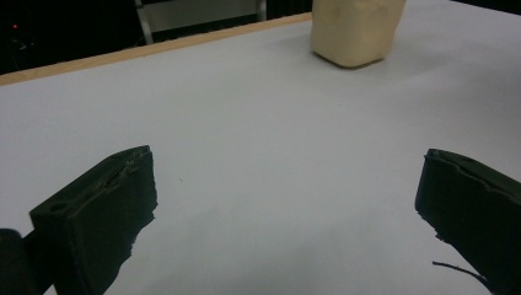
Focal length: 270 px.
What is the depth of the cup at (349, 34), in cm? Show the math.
Actual size ≈ 9.5 cm
Opposite edges: (311, 34), (393, 34)
Size in the image = 393 - 311 = 82 px
Distance = focal length * actual size / size in the image = 270 * 9.5 / 82 = 31.3 cm
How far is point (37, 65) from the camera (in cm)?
133.8
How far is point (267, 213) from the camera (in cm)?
17.3
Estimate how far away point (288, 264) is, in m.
0.148
